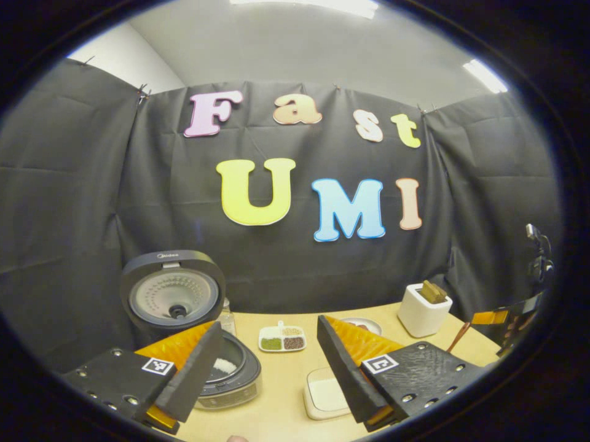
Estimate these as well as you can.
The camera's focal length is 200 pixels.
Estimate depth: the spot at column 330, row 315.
78 cm.

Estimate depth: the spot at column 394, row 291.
95 cm.

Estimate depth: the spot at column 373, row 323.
65 cm.

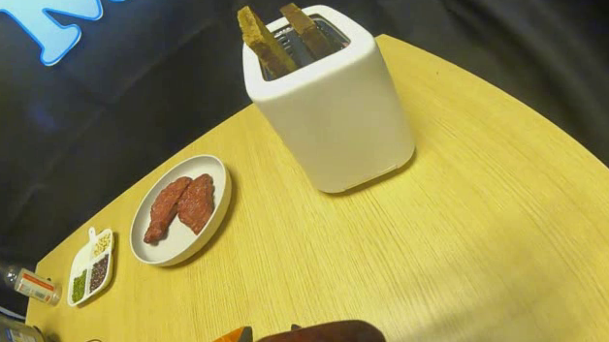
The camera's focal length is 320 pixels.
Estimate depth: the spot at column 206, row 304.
32 cm.

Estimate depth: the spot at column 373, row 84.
25 cm.

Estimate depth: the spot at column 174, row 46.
58 cm.

